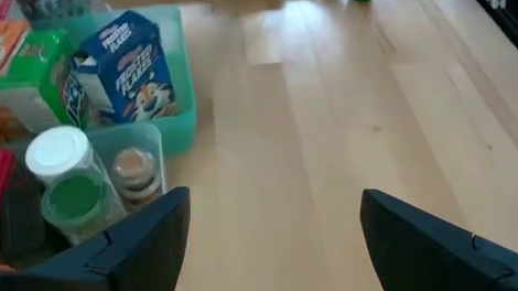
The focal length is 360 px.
When the white cap at x=57, y=153 is dragged toward the photo's centre, which side of it leads, right or left?
right
Which of the image's two halves, left or right, should you print if you want the white cap at x=57, y=153 in the print?
left
Should the gripper head left in the camera's view if it wants to get sideways closer to the green-lidded jar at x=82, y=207?
yes
From the camera's view, is it false that the green-lidded jar is to the right of the gripper?
yes
